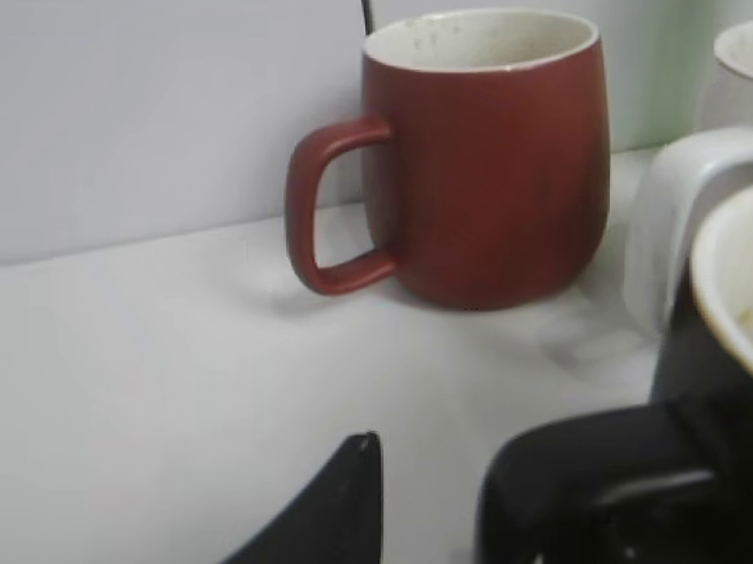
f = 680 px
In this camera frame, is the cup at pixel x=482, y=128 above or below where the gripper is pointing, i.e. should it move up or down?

Up

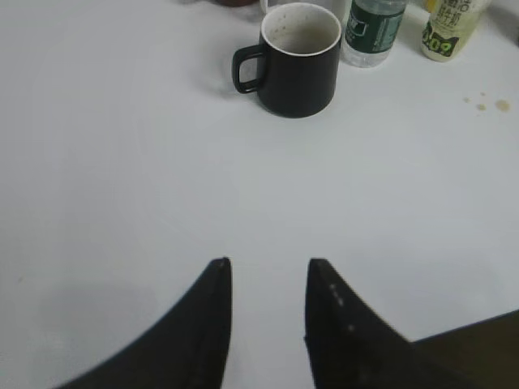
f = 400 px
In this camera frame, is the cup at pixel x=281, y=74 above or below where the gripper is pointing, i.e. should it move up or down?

Up

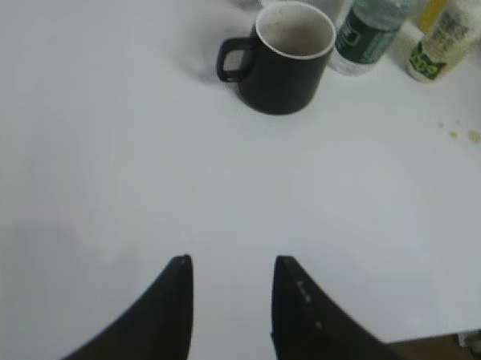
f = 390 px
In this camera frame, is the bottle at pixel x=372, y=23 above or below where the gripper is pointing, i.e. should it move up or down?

Up

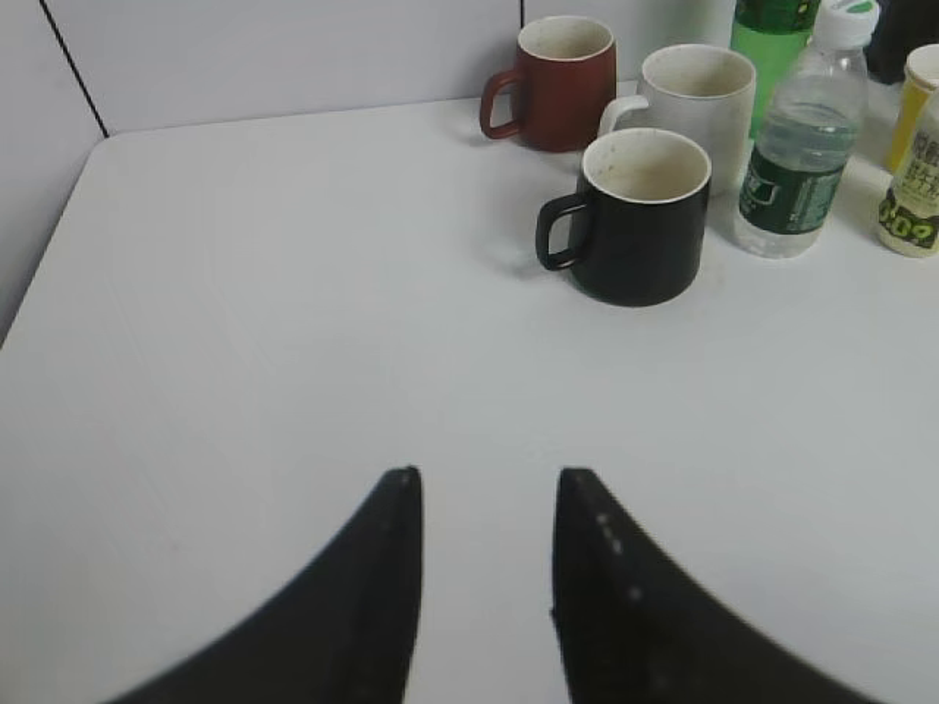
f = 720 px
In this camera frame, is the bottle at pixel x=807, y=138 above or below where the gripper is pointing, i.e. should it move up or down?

Up

